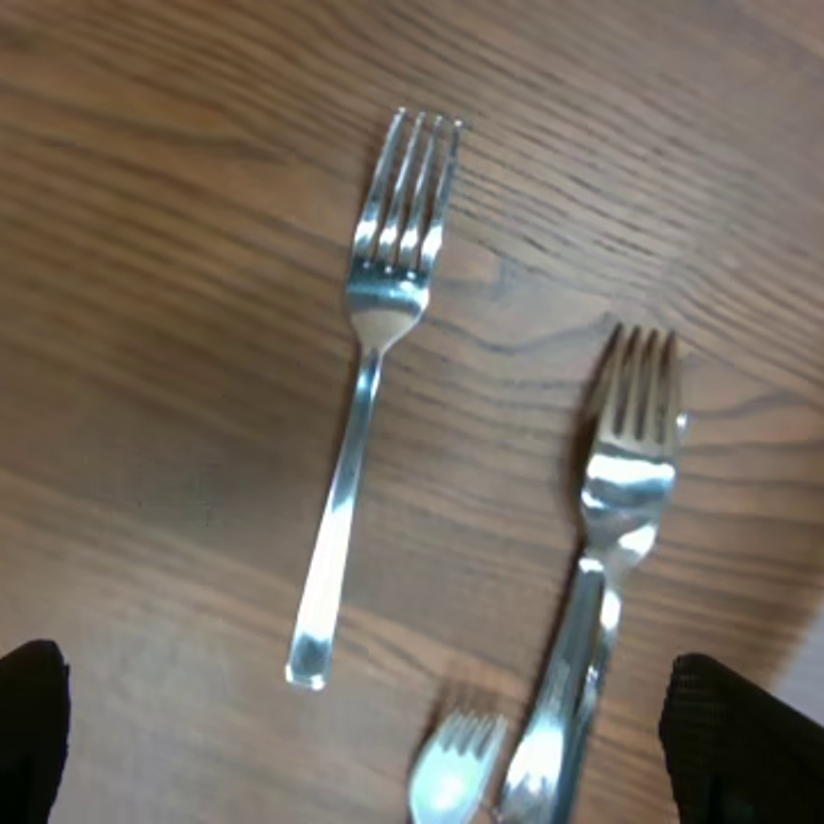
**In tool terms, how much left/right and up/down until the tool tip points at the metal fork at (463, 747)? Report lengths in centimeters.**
Shift 3.3cm right and 15.0cm down.

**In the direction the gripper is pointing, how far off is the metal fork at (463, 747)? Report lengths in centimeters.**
11.4cm or so.

